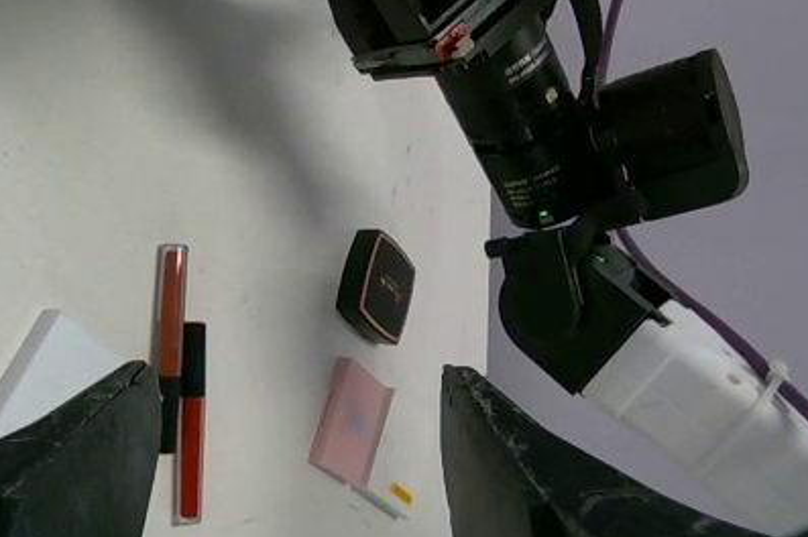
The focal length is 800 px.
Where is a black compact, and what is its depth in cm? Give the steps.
Position in the image: (375, 289)
Edges: (364, 335), (388, 237)
Apparent size = sqrt((388 - 364)^2 + (335 - 237)^2) = 101 px
True size: about 7.0 cm
Depth = focal length * true size / apparent size = 800 * 7.0 / 101 = 55.4 cm
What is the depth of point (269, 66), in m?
0.472
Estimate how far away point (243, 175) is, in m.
0.453
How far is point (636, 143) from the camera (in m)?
0.379
